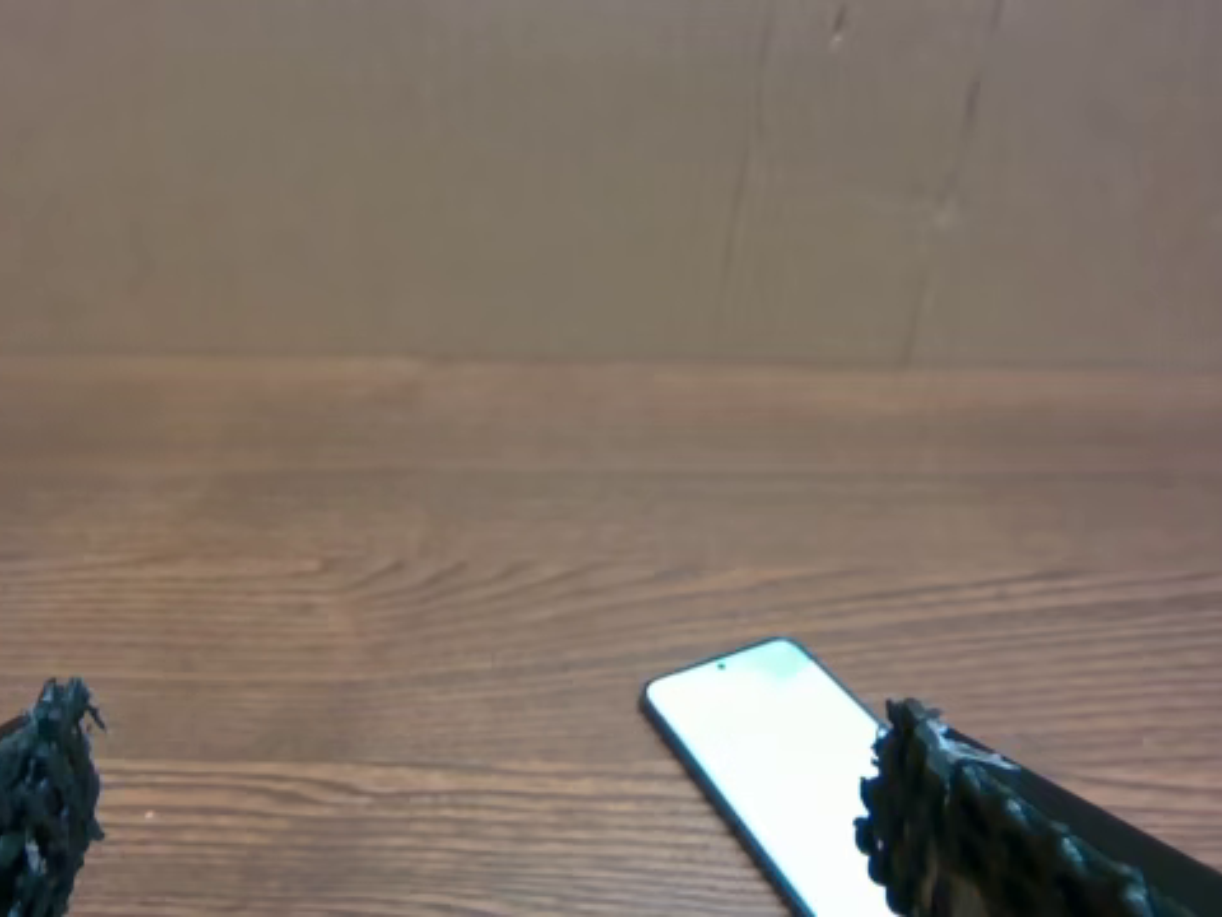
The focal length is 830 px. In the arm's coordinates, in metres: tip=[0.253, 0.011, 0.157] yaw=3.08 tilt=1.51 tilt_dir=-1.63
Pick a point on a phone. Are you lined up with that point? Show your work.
Phone: at (765, 727)
Where the gripper would land if lowered straight down: below the picture
Offset right in the picture ≈ 0.107 m
Offset up in the picture ≈ 0.154 m
Picture right, in the arm's axes = (cos(yaw), sin(yaw)) = (cos(3.08), sin(3.08)) = (-0.998, 0.062)
Picture up, in the arm's axes = (-sin(yaw), cos(yaw)) = (-0.062, -0.998)
Move = offset right · picture right + offset up · picture up = 0.107 · (-0.998, 0.062) + 0.154 · (-0.062, -0.998) = (-0.116, -0.147) m
New position = tip + move = (0.253, 0.011) + (-0.116, -0.147) = (0.137, -0.136) m
Distance to move = √((-0.116)² + (-0.147)²) = 0.187 m
Lined up (within 0.02 m)? 0.187 ≥ 0.02, so no
